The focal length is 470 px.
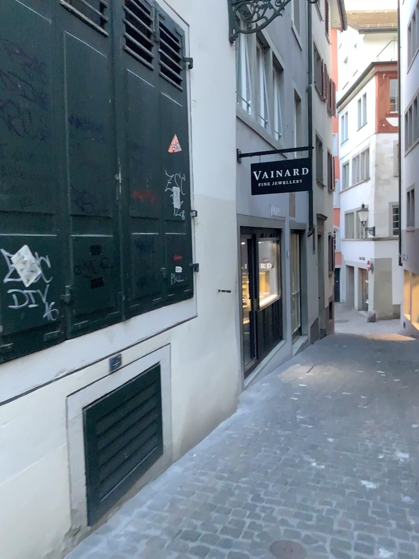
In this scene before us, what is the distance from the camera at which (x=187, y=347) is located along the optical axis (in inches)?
143

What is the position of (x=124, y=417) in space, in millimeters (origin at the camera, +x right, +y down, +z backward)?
(-494, 843, -2732)

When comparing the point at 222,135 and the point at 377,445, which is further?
the point at 222,135

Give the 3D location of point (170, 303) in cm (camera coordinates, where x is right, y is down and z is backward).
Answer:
(-27, 21, -332)

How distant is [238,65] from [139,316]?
3001mm

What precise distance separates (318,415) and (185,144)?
2.97 meters

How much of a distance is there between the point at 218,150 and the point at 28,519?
3.20 meters

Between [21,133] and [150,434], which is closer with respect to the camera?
[21,133]

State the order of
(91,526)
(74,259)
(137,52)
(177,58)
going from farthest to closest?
1. (177,58)
2. (137,52)
3. (91,526)
4. (74,259)

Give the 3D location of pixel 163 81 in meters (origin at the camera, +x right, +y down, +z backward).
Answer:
(-0.31, -1.32, -3.19)

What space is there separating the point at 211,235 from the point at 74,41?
6.94ft

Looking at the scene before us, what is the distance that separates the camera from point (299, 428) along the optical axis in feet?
14.1

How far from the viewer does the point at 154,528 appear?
247 centimetres

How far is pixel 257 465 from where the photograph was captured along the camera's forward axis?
3.38 metres

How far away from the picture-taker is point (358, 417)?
15.3ft

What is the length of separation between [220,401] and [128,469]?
5.64 ft

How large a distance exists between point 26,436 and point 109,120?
162 cm

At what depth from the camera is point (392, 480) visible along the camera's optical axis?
3.26 metres

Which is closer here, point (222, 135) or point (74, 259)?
point (74, 259)

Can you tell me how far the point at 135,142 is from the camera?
2.78 m

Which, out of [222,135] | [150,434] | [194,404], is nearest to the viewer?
[150,434]

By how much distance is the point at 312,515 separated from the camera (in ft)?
8.81

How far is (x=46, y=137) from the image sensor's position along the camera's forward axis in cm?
202
